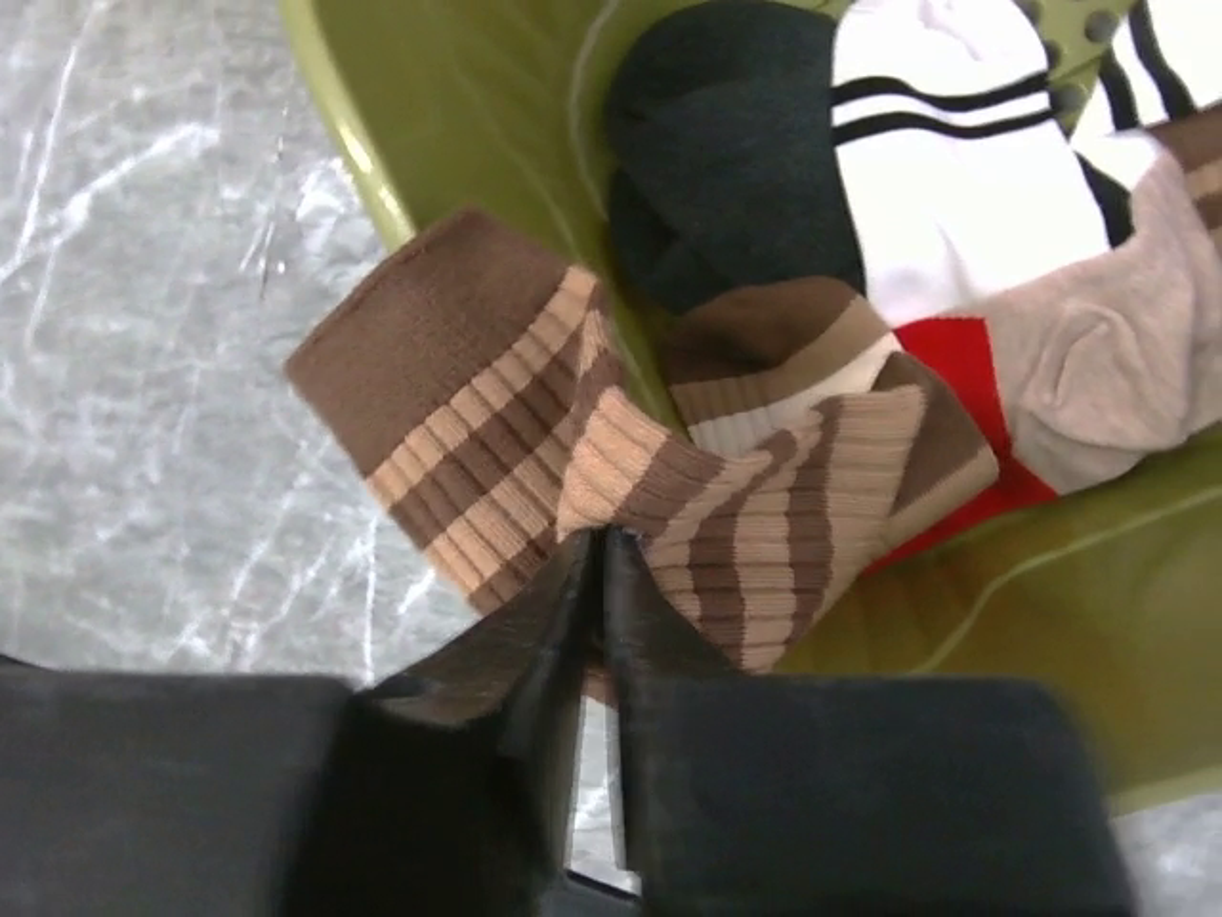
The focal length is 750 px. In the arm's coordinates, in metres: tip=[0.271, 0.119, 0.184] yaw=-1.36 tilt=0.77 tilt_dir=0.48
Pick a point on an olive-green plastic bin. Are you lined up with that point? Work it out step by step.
Olive-green plastic bin: at (455, 104)
Where the gripper would land if it went straight down: (720, 442)
Gap right in the picture ≈ -0.056 m
Gap up in the picture ≈ 0.105 m
Picture right, in the arm's axes = (cos(yaw), sin(yaw)) = (cos(-1.36), sin(-1.36)) = (0.209, -0.978)
Picture up, in the arm's axes = (-sin(yaw), cos(yaw)) = (0.978, 0.209)
Move = gap right · picture right + gap up · picture up = -0.056 · (0.209, -0.978) + 0.105 · (0.978, 0.209) = (0.091, 0.077) m
Goal = tip + move = (0.271, 0.119) + (0.091, 0.077) = (0.362, 0.196) m
Distance to move = √(0.091² + 0.077²) = 0.119 m
Lined up (within 0.02 m)? 0.119 ≥ 0.02, so no
